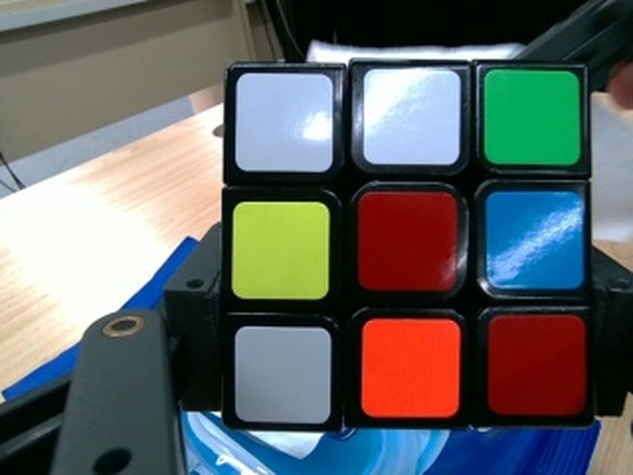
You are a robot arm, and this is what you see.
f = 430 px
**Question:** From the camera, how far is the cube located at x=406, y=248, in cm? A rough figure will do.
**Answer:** Depth: 7cm.

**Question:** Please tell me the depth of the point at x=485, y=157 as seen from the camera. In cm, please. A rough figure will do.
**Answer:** Around 7cm.

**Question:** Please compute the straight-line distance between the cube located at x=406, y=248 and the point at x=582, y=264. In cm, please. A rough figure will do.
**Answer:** Best guess: 3cm.

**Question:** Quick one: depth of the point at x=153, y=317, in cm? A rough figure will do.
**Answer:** 7cm or so.

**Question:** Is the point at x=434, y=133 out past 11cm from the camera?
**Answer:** nope

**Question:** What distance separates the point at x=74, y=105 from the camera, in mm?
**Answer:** Estimated at 1386mm.

